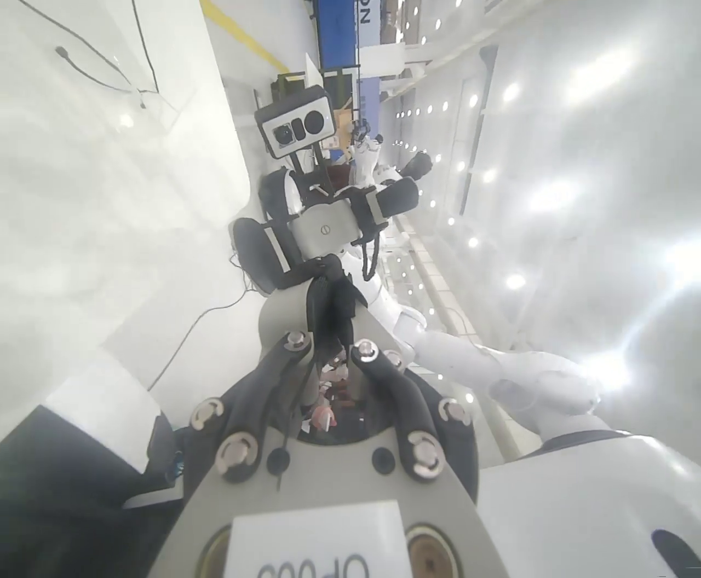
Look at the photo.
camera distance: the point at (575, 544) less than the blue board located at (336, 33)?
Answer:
Yes
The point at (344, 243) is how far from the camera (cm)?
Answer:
22.4cm
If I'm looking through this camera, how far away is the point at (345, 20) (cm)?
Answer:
409.1cm
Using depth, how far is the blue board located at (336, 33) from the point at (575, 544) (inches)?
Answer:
237.2in
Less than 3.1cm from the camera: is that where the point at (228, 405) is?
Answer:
No
